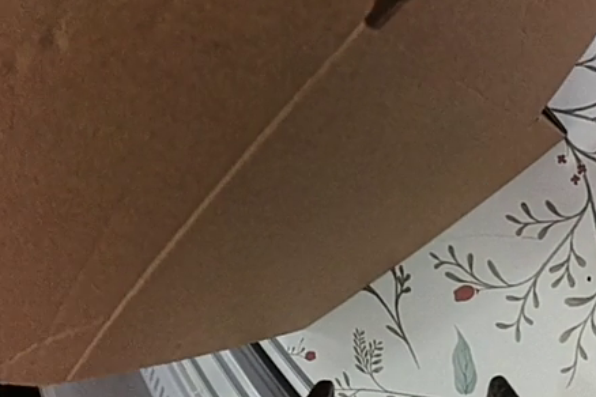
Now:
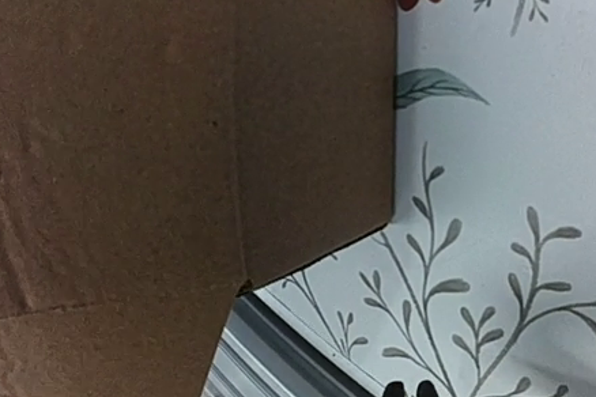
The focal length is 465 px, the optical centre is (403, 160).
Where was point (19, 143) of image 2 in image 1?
on the gripper
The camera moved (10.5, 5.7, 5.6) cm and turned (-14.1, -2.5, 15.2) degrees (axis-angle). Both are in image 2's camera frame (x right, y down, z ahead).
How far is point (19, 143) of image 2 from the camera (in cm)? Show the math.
In image 1: it moves with the camera, so can't triangulate
Estimated depth ≈ 5.2 cm
